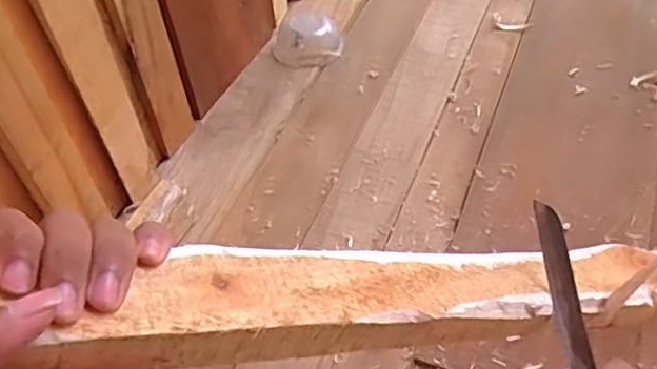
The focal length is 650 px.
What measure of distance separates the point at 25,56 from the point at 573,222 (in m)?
0.560

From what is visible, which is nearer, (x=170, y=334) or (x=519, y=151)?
(x=170, y=334)

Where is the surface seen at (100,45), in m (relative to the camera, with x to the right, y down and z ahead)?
(-0.220, -0.134, 0.632)

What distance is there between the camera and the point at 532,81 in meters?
0.854

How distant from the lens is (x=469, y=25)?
943mm

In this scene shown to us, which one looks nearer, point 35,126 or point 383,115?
point 35,126

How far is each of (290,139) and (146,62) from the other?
0.630 ft

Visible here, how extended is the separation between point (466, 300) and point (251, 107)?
0.560 meters

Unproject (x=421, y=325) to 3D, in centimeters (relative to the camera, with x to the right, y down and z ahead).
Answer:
(5.0, 7.5, 34.2)

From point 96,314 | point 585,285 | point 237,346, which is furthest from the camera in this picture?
point 585,285

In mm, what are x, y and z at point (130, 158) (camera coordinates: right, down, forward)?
(-217, -29, 712)

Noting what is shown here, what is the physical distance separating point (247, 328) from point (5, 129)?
361mm

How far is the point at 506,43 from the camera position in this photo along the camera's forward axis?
3.004 feet

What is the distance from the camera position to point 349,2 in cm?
100.8

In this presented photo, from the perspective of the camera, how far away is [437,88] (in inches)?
33.57

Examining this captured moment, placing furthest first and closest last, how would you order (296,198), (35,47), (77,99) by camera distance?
(296,198), (77,99), (35,47)

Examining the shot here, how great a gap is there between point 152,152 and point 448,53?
1.391 feet

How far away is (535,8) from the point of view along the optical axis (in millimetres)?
967

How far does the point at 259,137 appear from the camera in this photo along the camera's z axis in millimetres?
823

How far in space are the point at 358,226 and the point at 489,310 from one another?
35.7 cm

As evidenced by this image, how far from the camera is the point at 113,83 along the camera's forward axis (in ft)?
2.169

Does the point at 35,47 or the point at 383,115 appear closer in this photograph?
the point at 35,47

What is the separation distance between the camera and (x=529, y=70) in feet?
2.856
